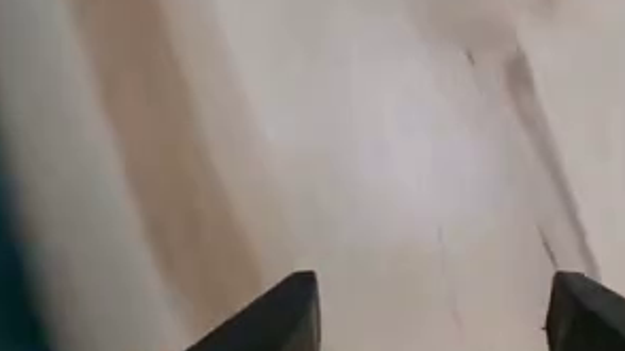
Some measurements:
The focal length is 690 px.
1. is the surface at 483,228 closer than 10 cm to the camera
No.
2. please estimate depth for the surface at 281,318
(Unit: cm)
8.6 cm.
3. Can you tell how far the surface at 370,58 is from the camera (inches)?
8.5 in.
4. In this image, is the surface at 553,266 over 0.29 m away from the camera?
No.
